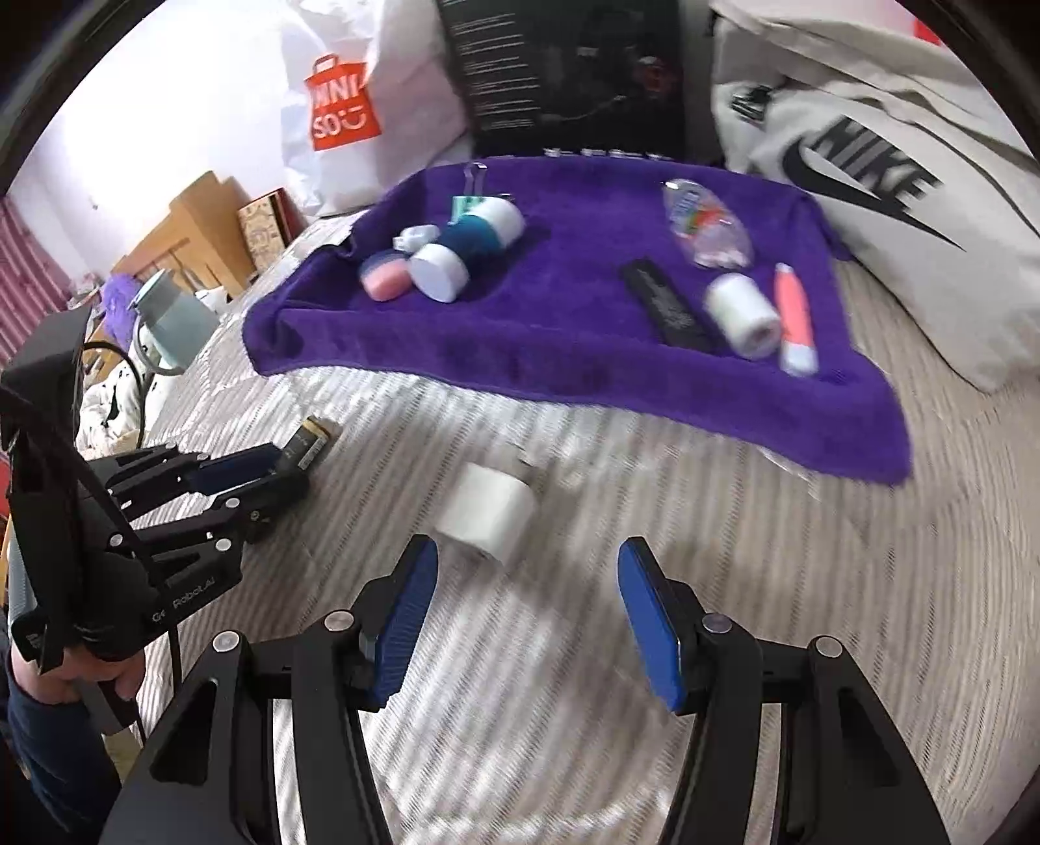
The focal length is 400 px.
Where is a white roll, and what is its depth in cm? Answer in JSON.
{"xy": [488, 514], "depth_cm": 13.1}
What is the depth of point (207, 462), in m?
0.16
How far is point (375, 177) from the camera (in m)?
0.31
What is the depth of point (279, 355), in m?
0.23
